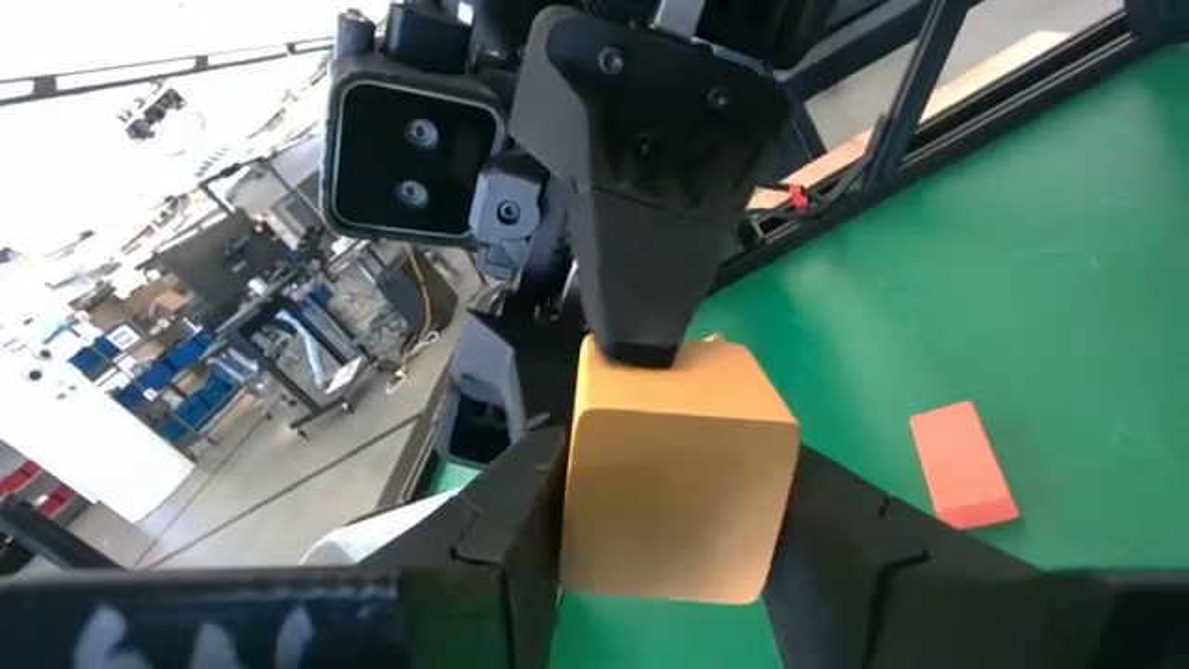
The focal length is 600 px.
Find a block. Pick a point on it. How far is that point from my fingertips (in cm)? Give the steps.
Where the fingertips would meet: pixel (655, 445), depth ≈ 11.0 cm
Block: pixel (688, 430), depth ≈ 8.0 cm
Forward = object depth − fingertip depth = 8.0 − 11.0 = -3.0 cm
Right of the fingertips ≈ 0.2 cm
Down from the fingertips ≈ -0.7 cm
Distance = √(forward² + right² + down²) = √((-3.0)² + 0.2² + (-0.7)²) = 3.1 cm
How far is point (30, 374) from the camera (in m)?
4.31
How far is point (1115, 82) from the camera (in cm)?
44.6
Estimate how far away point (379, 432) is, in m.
3.46
